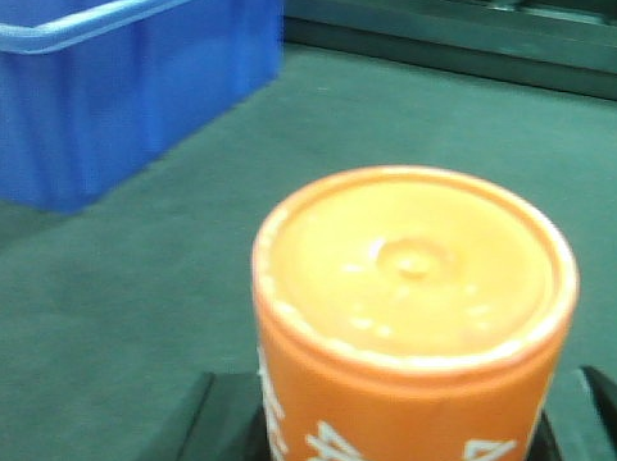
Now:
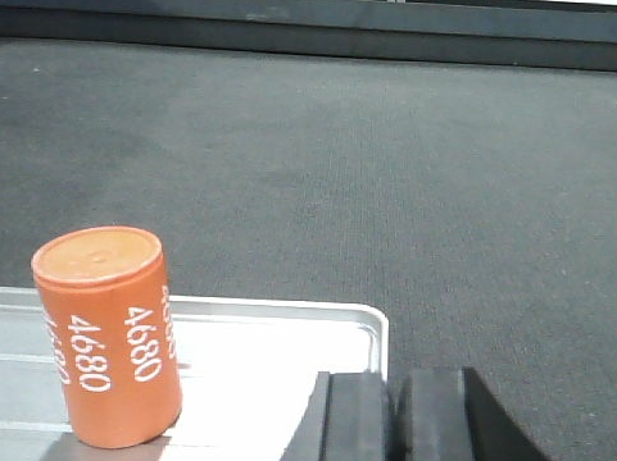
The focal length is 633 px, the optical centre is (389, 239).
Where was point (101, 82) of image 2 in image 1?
[375, 109]
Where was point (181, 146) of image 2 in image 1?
hidden
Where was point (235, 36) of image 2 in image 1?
[485, 65]
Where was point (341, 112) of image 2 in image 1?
[579, 168]
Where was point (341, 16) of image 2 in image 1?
[589, 58]
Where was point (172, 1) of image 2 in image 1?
[436, 30]
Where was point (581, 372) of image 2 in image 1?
out of view
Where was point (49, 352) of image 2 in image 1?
hidden
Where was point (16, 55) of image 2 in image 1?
[306, 69]
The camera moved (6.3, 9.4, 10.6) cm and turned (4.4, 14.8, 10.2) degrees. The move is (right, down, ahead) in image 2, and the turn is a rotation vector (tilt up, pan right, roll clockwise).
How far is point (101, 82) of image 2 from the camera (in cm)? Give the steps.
Match in image 1: (375, 109)
Lens distortion: small
With the camera's turn undone = (375, 109) rotated by (-4.4, -14.8, -10.2) degrees = (189, 174)
Parallax in y = 174 - 82 = 92 px
Pixels from centre = 174 - 239 = -65 px
Depth = (focal length · move down - pixels from centre · move ahead) / parallax = (633 · 9.4 - (-65) · 10.6) / 92 = (5950.2 - (-689)) / 92 = 6639.2 / 92 = 72.2 cm
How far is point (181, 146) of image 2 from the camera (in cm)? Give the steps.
Match in image 1: hidden, so can't triangulate
Depth by eye ≈ 57.2 cm
